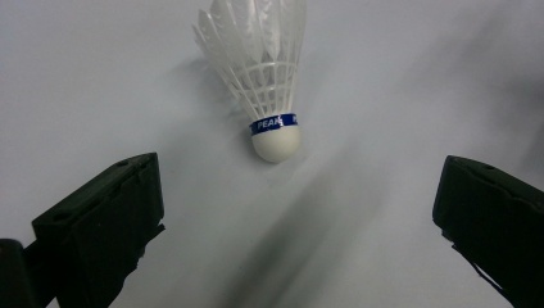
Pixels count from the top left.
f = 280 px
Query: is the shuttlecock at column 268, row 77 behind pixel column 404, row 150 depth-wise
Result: No.
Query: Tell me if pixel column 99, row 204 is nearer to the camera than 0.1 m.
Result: Yes.
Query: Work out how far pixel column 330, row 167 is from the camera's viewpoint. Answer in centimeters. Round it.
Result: 16 cm.
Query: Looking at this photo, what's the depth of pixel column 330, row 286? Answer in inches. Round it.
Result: 5 in.
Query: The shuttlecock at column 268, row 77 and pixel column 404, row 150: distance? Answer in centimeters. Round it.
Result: 10 cm.
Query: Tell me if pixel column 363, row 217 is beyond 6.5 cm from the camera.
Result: Yes.
